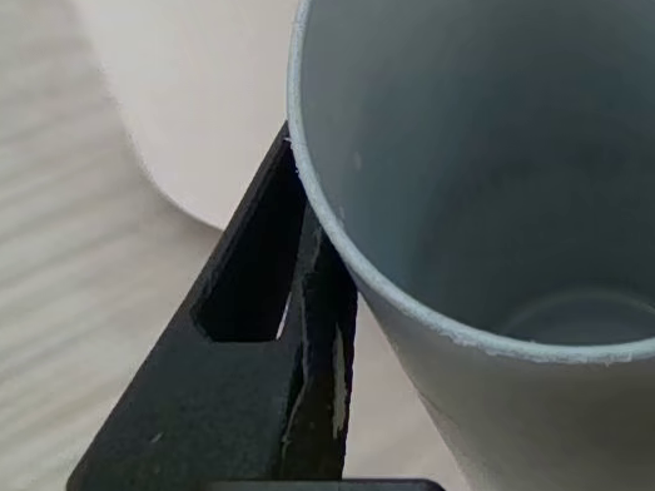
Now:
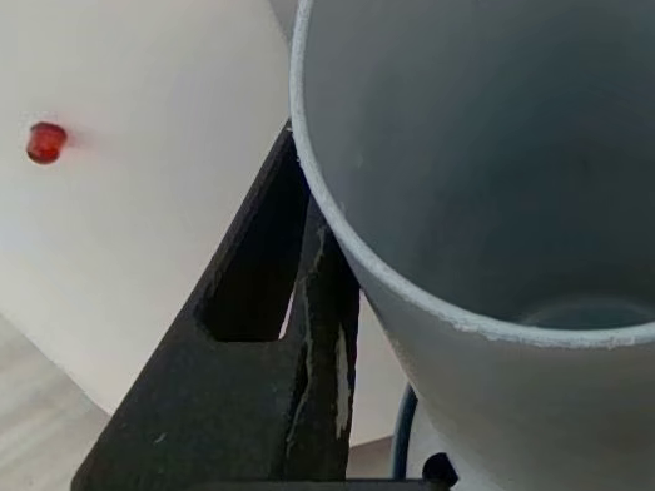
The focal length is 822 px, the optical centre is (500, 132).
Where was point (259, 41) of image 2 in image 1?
out of view
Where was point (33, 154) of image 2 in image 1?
out of view
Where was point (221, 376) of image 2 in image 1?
on the gripper
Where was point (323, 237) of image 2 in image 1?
on the gripper
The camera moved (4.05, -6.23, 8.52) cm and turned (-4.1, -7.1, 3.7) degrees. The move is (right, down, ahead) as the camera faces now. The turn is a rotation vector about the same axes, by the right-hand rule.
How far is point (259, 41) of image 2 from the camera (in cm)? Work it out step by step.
Same point in image 1: out of view, so can't triangulate
Depth ≈ 13.4 cm
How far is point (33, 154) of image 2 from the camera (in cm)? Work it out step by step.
Same point in image 1: out of view, so can't triangulate
Depth ≈ 13.1 cm
